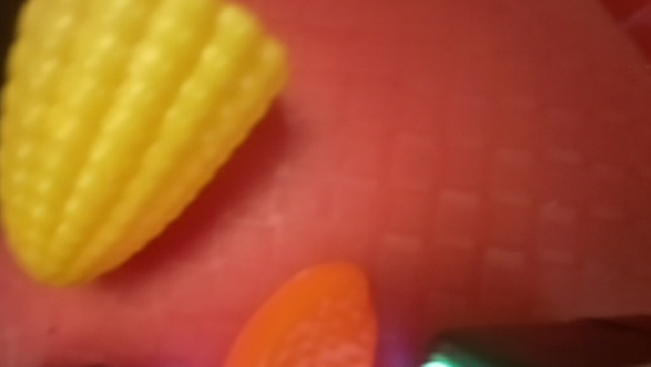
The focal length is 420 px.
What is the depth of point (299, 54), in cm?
7.0
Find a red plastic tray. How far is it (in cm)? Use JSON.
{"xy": [473, 139], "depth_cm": 6.8}
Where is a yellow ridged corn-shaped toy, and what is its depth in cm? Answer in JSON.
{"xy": [142, 76], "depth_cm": 4.3}
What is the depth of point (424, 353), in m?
0.065
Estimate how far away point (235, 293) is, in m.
0.067
